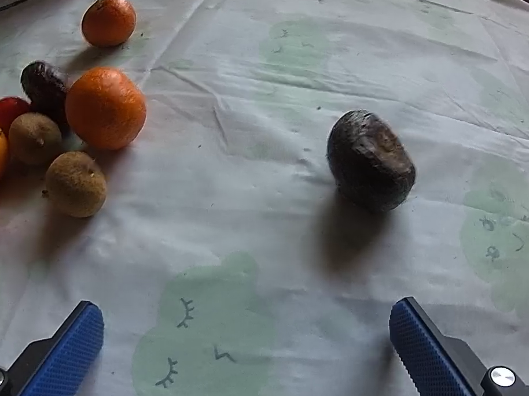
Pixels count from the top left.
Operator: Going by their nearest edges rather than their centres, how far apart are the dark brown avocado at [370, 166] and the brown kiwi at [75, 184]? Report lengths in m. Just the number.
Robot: 0.09
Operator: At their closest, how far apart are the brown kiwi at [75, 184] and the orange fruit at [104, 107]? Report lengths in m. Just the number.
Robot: 0.01
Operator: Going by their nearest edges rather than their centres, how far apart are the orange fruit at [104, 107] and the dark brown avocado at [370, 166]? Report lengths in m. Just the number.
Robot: 0.08
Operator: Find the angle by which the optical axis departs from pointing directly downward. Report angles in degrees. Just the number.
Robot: 35
